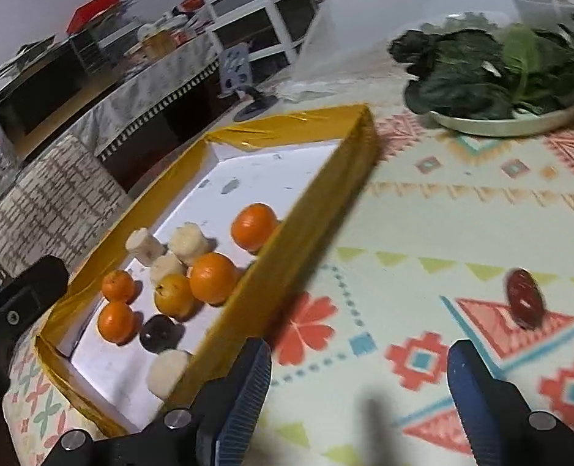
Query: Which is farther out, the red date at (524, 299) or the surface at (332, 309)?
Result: surface at (332, 309)
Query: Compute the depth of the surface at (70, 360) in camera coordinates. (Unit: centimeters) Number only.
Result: 30.8
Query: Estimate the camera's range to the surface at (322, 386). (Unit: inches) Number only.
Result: 7.3
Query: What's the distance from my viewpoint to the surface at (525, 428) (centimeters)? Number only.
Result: 6.3
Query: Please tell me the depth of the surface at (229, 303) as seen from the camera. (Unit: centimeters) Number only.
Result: 19.8
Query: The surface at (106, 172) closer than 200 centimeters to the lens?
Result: yes
